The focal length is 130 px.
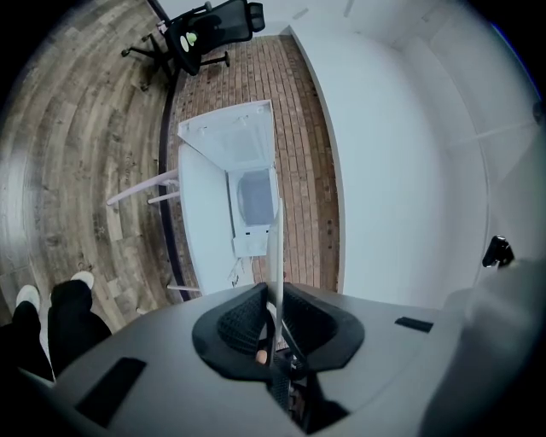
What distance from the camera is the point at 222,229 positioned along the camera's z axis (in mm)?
530

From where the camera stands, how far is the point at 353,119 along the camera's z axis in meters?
0.706

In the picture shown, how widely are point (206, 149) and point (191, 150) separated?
1.82 inches

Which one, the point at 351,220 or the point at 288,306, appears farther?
the point at 351,220

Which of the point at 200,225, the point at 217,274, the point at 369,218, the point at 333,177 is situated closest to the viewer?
the point at 200,225

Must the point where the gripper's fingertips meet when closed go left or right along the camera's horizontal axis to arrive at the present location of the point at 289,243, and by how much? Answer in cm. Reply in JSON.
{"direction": "right", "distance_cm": 11.1}

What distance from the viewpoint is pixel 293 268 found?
959mm

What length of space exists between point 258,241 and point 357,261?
72.1 centimetres

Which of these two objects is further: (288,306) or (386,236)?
(386,236)

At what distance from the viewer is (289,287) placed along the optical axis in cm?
9.3

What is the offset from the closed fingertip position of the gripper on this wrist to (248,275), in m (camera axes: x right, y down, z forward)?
(-0.174, 0.322, 0.699)

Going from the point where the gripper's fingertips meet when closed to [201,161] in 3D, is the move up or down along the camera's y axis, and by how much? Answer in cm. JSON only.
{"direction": "up", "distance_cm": 25.5}

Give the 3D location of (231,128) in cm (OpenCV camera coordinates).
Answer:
(-10.8, -23.4, 28.4)

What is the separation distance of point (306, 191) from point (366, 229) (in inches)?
19.57

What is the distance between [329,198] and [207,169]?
812mm

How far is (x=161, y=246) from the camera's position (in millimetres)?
883

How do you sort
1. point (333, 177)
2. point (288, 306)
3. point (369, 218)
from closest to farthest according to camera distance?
point (288, 306), point (369, 218), point (333, 177)

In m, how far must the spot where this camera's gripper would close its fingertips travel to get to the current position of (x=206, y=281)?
0.349

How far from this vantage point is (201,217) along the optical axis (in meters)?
0.383

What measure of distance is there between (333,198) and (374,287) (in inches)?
31.08

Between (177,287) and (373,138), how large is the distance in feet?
6.489

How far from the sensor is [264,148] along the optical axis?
425 mm

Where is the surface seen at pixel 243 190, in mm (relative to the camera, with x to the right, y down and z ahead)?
(-152, -143, 634)

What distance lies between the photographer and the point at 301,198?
35.82 inches

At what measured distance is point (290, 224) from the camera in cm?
92.9

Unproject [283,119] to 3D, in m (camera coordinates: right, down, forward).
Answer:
(0.077, -0.771, 0.855)

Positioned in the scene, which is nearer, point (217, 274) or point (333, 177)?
point (217, 274)
